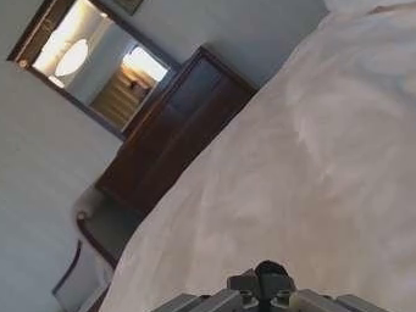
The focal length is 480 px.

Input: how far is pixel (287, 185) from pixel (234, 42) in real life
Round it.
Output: 2.9 m
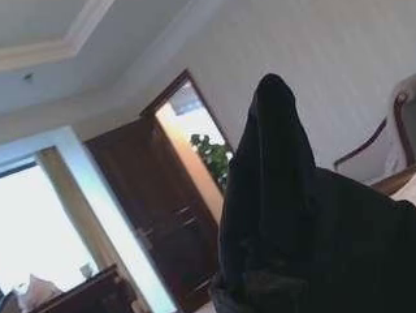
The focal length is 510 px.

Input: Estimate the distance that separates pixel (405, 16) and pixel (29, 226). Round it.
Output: 4.0 m
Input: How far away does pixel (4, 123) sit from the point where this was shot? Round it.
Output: 4.7 m
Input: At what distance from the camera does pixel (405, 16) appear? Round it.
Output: 3.5 m
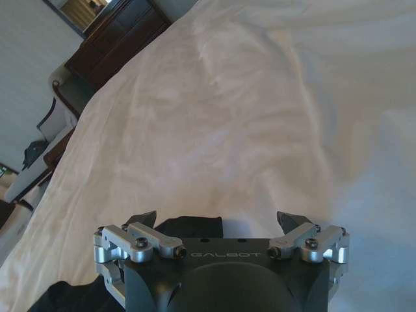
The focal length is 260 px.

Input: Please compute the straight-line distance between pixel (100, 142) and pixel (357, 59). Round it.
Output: 0.7 m
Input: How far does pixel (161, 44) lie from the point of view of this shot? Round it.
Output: 1.1 m
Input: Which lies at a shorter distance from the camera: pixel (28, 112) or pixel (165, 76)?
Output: Pixel (165, 76)
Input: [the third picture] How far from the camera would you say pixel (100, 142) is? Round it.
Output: 0.7 m
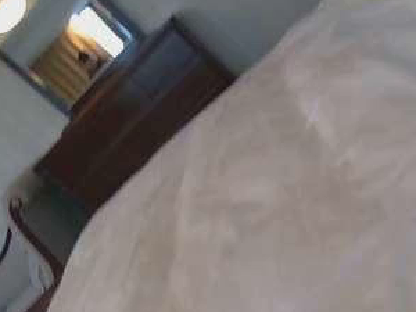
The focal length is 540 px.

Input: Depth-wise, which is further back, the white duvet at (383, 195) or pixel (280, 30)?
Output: Pixel (280, 30)
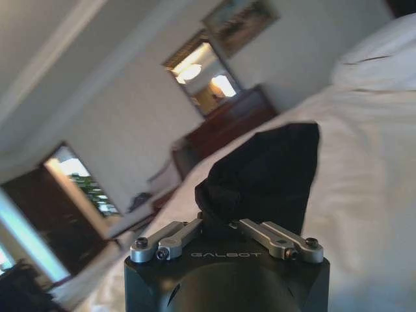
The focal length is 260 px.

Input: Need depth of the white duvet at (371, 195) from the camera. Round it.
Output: 0.4 m
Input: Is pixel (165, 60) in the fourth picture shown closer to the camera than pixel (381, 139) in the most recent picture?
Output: No
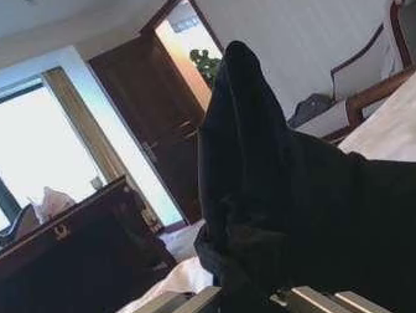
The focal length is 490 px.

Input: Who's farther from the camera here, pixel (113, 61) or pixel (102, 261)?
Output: Pixel (113, 61)
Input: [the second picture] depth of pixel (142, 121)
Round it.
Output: 5.5 m
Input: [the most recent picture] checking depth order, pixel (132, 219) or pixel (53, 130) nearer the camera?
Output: Pixel (132, 219)
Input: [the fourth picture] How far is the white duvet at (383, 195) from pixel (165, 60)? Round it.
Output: 2.6 m
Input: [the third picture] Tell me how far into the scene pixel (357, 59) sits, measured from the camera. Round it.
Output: 0.3 m
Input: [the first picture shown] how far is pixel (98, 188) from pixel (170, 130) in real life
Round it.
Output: 0.6 m
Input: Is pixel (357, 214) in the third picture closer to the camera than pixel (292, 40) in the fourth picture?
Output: Yes
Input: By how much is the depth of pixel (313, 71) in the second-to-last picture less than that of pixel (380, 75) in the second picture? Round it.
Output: 0.5 m
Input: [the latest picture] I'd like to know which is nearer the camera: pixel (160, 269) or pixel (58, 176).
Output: Pixel (160, 269)
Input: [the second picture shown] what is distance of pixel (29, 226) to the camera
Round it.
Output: 5.2 m
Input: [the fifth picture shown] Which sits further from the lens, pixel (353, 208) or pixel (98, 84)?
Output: Pixel (98, 84)
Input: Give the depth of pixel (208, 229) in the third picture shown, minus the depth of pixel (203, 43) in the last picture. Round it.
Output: -4.9 m
